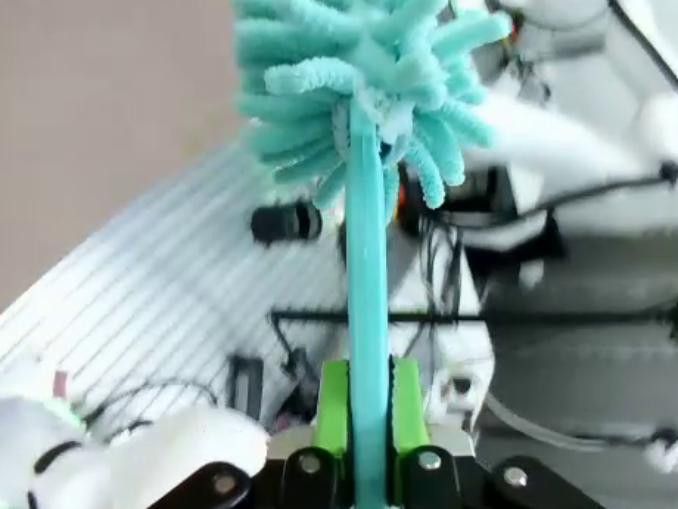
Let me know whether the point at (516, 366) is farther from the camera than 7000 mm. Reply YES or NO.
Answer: NO
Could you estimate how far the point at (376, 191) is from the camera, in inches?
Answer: I'd estimate 5.4 in.
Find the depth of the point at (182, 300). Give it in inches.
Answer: The camera is 31.9 in from the point at (182, 300).
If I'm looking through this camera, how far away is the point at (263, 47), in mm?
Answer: 138 mm from the camera.
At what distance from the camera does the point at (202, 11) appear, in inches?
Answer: The camera is 26.4 in from the point at (202, 11).
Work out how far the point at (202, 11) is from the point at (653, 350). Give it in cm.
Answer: About 308.5 cm.
